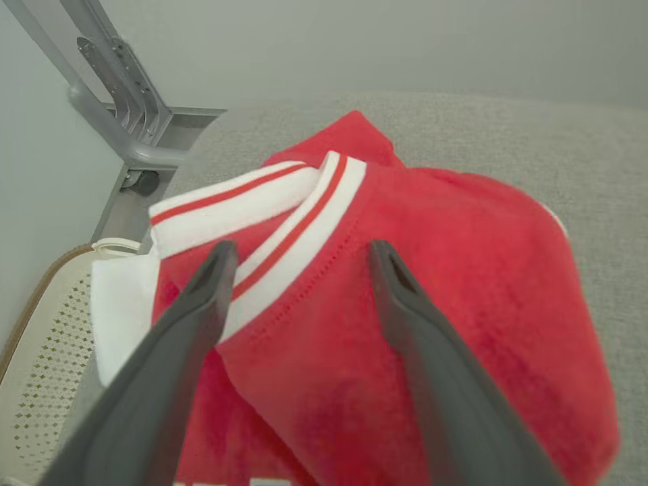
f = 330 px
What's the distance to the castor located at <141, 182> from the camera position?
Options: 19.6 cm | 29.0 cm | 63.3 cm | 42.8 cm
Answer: 63.3 cm
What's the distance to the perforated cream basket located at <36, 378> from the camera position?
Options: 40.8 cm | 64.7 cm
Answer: 40.8 cm
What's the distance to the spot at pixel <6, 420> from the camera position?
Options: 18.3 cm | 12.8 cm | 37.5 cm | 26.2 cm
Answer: 37.5 cm
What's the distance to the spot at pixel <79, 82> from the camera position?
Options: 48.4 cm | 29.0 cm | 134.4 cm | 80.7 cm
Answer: 48.4 cm
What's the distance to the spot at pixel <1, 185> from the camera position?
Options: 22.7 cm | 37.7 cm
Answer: 37.7 cm
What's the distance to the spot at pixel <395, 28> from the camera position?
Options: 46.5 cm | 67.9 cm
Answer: 46.5 cm
